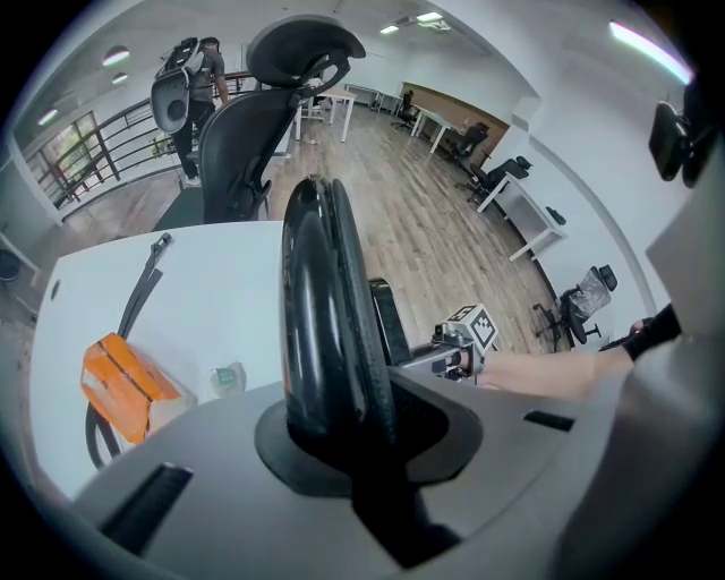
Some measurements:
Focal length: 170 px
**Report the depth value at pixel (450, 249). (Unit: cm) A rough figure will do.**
162 cm

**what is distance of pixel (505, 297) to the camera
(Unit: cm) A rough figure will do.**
154 cm

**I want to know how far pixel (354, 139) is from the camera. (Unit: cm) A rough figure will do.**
242 cm

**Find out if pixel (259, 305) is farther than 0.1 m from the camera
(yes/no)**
yes

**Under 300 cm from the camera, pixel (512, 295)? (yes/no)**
yes

